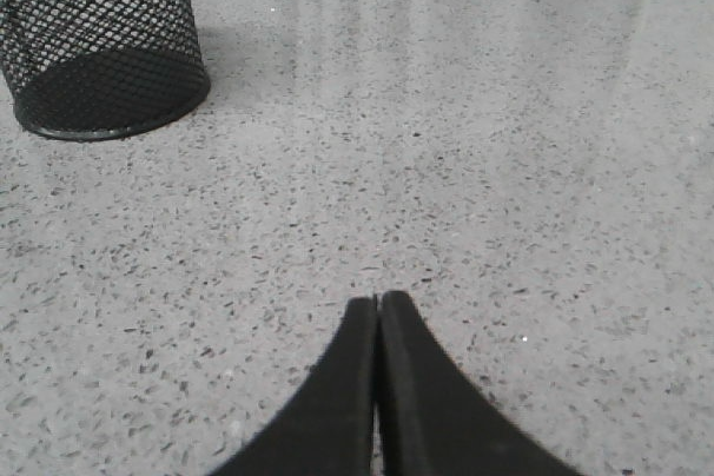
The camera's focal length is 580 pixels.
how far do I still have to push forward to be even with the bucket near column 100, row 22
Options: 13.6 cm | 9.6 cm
13.6 cm
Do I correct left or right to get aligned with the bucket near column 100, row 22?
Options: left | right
left
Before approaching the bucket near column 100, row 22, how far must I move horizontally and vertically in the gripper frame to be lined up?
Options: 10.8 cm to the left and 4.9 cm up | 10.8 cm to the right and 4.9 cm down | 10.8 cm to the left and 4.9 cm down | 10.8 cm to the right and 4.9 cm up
10.8 cm to the left and 4.9 cm up
